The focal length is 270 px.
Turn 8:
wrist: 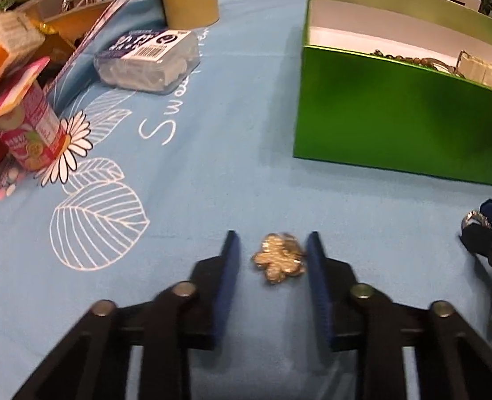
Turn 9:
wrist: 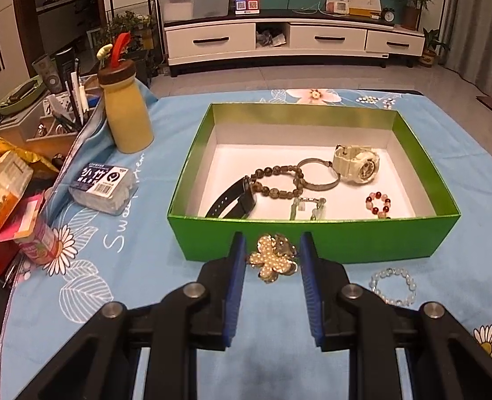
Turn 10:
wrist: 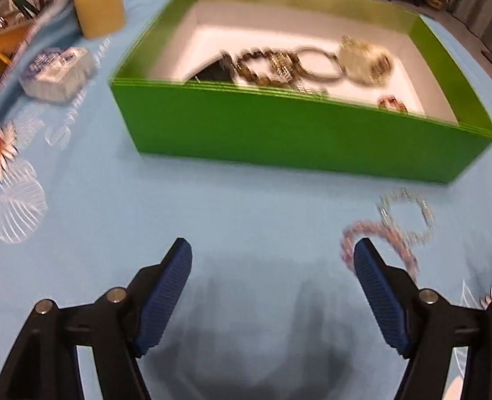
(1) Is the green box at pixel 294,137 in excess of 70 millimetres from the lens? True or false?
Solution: True.
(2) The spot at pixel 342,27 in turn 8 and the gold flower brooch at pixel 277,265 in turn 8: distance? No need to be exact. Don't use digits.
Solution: Two hundred seventy-one millimetres.
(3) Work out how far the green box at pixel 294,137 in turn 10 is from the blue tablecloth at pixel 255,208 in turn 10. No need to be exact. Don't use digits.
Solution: Fifty-five millimetres.
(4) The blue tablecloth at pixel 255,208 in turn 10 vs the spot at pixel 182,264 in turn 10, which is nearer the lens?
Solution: The spot at pixel 182,264 in turn 10.
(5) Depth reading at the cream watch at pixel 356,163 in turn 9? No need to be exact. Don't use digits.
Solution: Three hundred sixteen millimetres.
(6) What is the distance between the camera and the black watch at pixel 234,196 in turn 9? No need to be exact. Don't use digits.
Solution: Three hundred eight millimetres.
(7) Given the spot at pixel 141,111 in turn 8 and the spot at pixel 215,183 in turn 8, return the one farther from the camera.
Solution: The spot at pixel 141,111 in turn 8.
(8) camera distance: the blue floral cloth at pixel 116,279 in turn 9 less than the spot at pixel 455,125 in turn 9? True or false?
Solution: True.
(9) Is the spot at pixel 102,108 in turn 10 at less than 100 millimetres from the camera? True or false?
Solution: False.
